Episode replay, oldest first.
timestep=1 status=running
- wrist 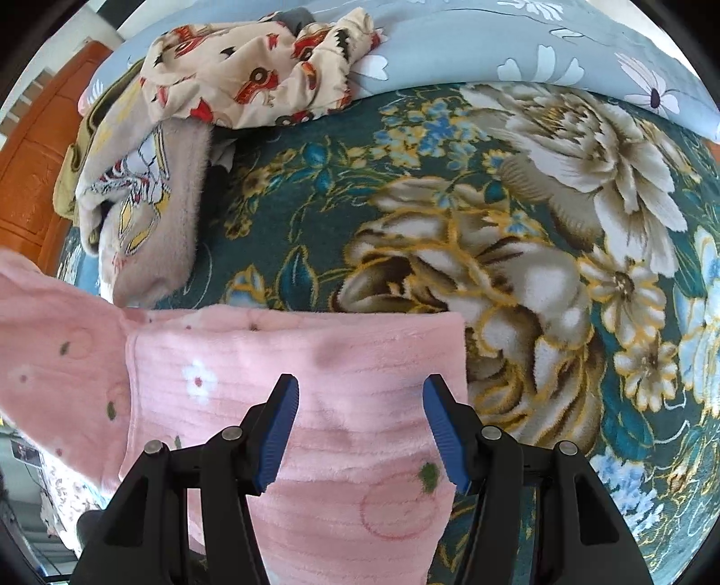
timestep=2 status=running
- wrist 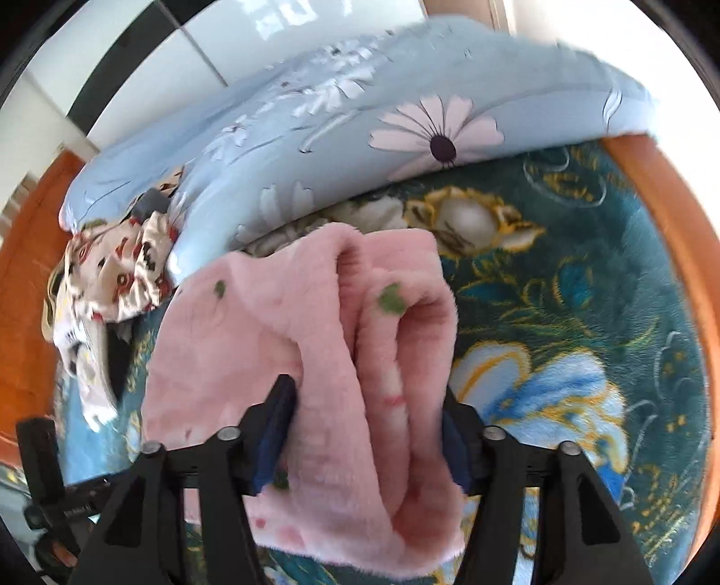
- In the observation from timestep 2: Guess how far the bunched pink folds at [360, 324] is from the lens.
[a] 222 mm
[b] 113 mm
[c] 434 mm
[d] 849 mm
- [b] 113 mm
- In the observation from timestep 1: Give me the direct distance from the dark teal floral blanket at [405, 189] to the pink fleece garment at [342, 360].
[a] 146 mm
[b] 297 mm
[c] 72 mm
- [a] 146 mm
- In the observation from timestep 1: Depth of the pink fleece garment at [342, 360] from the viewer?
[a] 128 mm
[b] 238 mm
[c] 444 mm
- [a] 128 mm
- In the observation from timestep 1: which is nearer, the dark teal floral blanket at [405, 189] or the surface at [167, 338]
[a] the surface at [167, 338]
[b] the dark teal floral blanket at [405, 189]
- [a] the surface at [167, 338]
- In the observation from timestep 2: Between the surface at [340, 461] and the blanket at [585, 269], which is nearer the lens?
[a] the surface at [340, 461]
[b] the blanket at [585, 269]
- [a] the surface at [340, 461]
